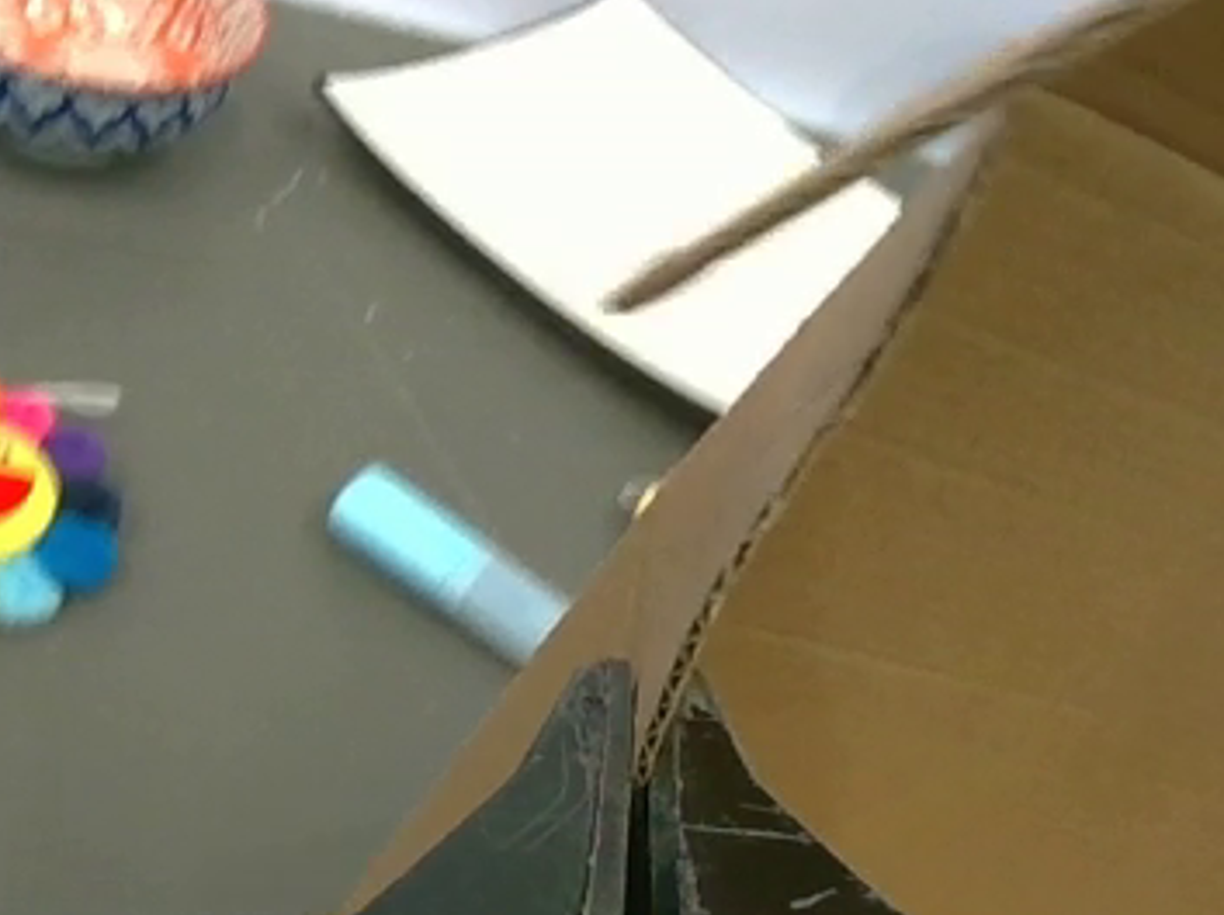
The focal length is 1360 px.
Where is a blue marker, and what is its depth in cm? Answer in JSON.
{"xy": [383, 514], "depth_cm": 38.3}
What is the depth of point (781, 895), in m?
0.084
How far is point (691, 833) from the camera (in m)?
0.096
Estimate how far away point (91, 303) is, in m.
0.414
